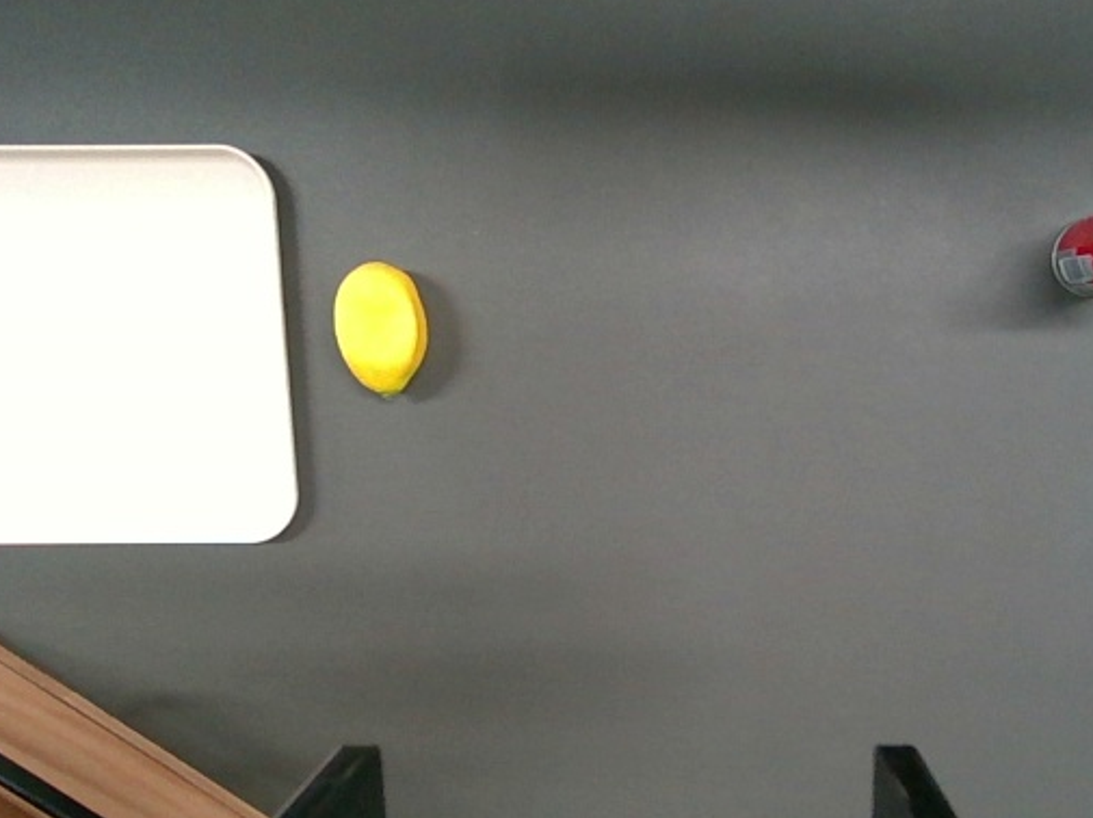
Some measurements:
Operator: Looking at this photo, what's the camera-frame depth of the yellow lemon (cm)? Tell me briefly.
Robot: Approximately 53.7cm.
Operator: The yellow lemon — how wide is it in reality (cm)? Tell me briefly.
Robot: 5.7cm wide.
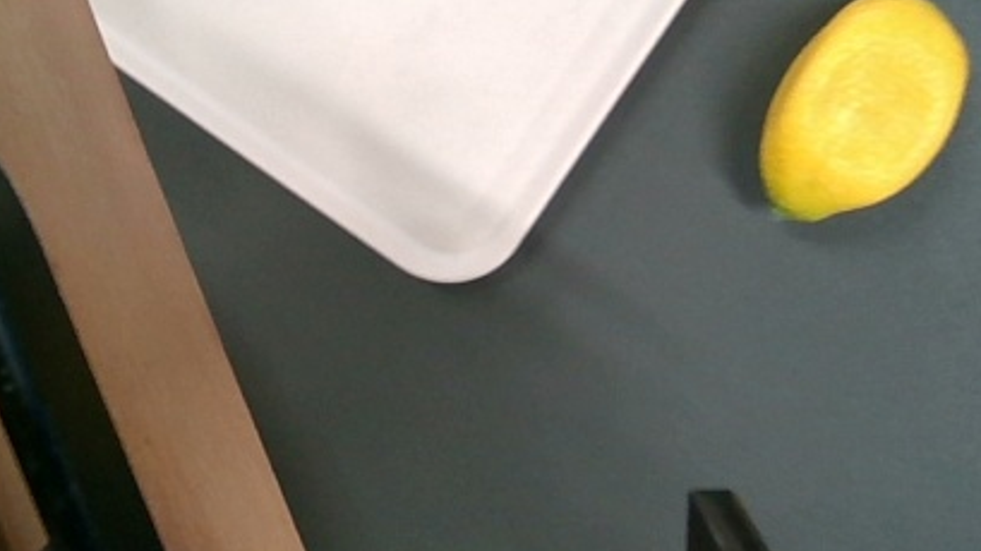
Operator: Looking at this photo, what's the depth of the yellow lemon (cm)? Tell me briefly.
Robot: Approximately 30.8cm.
